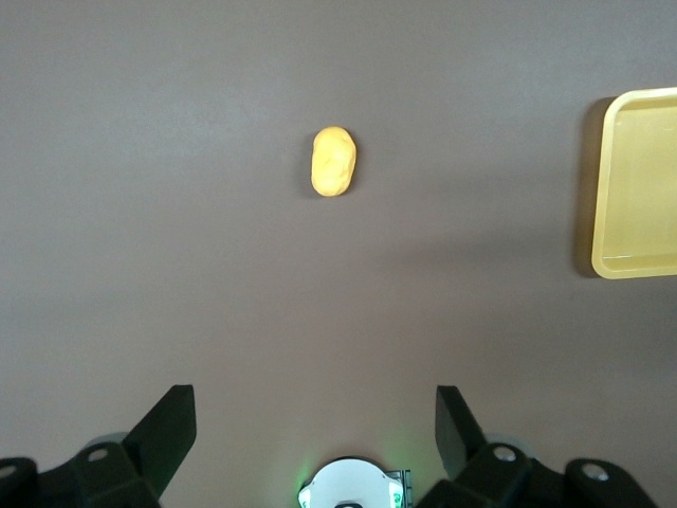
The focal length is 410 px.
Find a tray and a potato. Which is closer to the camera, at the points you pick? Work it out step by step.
Tray: at (638, 185), depth ≈ 58.4 cm
Potato: at (333, 163), depth ≈ 52.1 cm
Depths: 52.1 < 58.4
Answer: potato
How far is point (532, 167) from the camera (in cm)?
57.9
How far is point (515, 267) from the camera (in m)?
0.61
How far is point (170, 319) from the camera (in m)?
0.64
